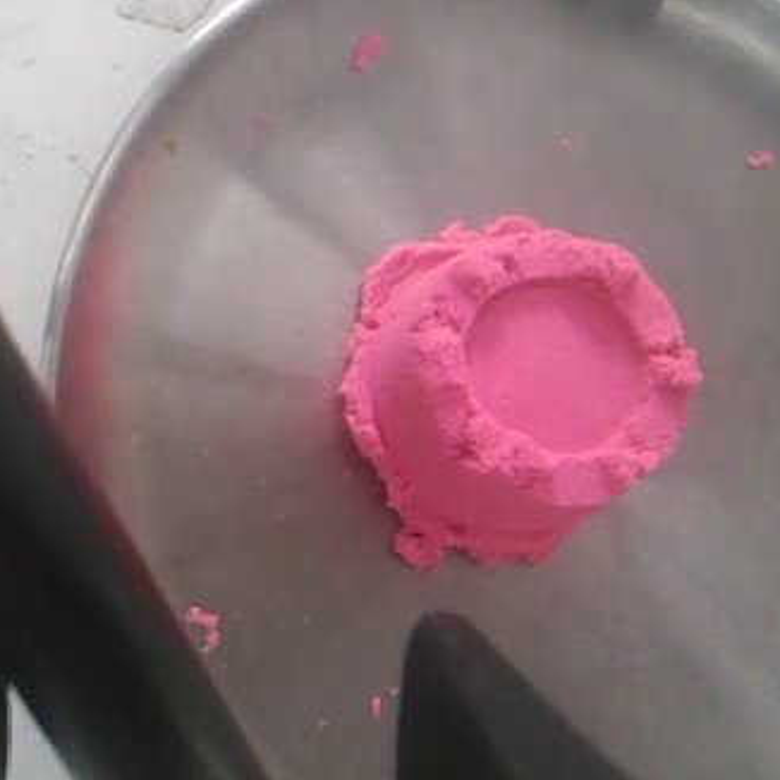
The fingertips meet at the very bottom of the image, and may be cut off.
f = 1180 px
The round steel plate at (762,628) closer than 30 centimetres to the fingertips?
yes
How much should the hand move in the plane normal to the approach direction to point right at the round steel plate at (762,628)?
right 12.4 centimetres, then down 6.3 centimetres
